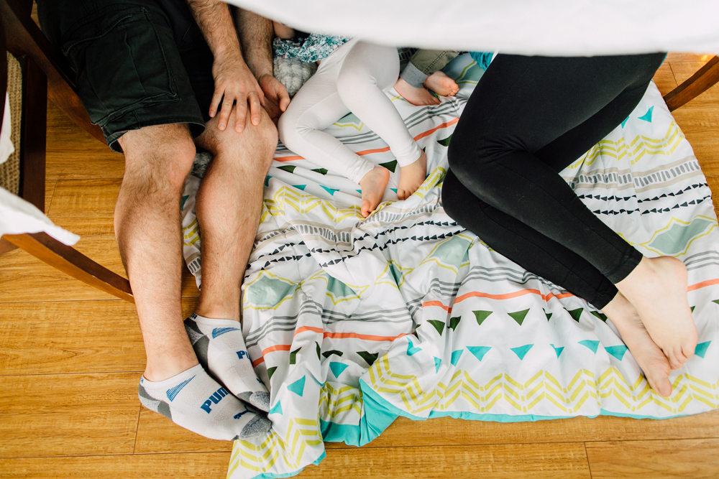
Q1. Tell me the distance from the viewpoint to the woman's black leggings located at (530, 163).
A1. 861 mm

Q2. What's the camera's distance to the white puma sock located at (201, 406)?
A2. 940 mm

Q3. Guess how far point (629, 396) is from the lens.
A3. 964 mm

Q4. Point (351, 28) is how far from the camera?
A4. 405 mm

